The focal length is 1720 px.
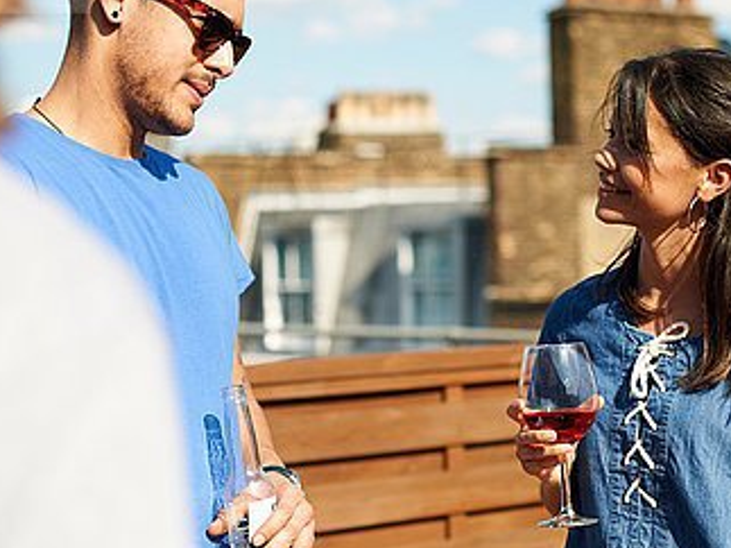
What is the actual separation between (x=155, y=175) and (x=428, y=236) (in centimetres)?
2786

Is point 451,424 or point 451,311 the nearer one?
point 451,424

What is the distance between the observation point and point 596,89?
2369cm

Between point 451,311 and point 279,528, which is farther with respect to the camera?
point 451,311

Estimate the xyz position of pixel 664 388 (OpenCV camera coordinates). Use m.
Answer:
(0.48, 0.18, 2.73)

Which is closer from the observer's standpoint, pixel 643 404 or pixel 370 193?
pixel 643 404

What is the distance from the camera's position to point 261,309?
2977 cm

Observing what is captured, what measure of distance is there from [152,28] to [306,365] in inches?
76.9

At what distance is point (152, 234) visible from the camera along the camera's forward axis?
100 inches

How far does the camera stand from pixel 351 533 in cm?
466

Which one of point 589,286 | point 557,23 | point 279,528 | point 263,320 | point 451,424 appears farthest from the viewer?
point 263,320

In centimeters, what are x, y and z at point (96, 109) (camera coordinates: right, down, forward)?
(-41, -25, 264)

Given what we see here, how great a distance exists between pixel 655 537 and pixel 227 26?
3.43ft

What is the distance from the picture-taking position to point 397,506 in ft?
15.6

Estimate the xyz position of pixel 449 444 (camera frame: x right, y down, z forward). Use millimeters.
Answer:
(238, 486, 4875)

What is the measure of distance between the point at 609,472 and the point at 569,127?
21492 millimetres

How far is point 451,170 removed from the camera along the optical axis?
31.2m

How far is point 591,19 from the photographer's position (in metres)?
23.0

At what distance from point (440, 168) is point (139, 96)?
2855cm

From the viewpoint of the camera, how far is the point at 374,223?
30.2 metres

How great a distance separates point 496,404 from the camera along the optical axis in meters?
4.97

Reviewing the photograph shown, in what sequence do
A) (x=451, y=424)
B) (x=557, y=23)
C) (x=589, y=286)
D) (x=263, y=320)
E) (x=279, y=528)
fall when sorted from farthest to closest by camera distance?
1. (x=263, y=320)
2. (x=557, y=23)
3. (x=451, y=424)
4. (x=589, y=286)
5. (x=279, y=528)

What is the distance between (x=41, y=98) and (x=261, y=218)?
2622 centimetres
